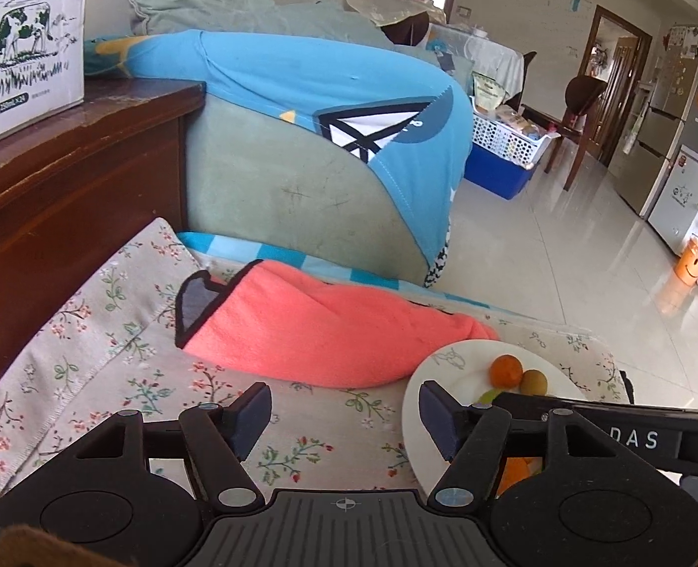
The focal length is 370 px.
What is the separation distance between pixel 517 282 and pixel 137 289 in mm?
1085

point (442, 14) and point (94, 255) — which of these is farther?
point (442, 14)

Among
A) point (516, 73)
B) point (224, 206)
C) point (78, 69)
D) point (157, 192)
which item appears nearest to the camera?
point (78, 69)

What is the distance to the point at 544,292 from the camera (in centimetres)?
110.4

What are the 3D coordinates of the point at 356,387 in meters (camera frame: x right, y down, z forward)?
(0.006, 0.084, 0.296)

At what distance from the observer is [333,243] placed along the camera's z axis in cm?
43.8

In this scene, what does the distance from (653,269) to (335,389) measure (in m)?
2.138

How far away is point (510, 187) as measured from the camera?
1.642m

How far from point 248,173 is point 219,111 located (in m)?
0.084

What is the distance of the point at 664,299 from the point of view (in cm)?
132.8

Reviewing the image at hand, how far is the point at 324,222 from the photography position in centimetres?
42.6

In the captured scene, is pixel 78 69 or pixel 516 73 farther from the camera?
pixel 516 73

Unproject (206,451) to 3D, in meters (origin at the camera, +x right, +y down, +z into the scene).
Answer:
(-0.033, 0.038, 0.074)

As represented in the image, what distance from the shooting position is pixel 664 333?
109.5cm

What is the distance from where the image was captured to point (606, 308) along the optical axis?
1119 millimetres

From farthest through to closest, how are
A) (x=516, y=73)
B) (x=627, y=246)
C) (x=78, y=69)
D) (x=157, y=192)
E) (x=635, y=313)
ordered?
(x=516, y=73) > (x=627, y=246) > (x=635, y=313) > (x=157, y=192) > (x=78, y=69)

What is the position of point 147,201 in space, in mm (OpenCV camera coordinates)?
(-219, -91, 356)

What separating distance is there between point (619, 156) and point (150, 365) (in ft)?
13.569

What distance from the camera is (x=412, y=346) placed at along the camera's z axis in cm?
32.3

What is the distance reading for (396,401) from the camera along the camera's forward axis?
29.3 centimetres

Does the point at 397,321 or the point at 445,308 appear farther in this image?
the point at 445,308

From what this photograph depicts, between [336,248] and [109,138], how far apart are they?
0.280 metres

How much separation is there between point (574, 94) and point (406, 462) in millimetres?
2623
